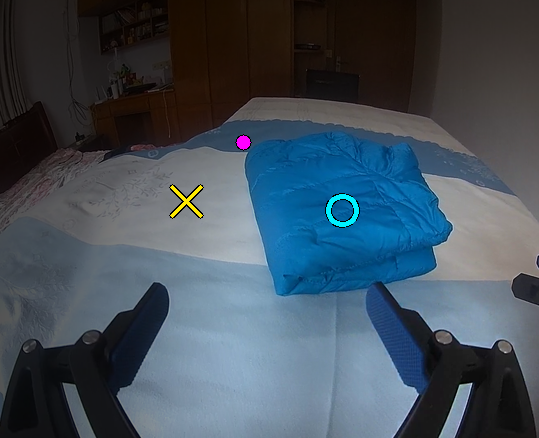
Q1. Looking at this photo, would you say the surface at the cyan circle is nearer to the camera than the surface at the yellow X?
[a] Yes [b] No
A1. a

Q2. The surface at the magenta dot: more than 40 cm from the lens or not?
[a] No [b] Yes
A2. b

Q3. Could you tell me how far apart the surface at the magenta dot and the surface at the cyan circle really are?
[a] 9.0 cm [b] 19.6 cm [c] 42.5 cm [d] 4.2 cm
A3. c

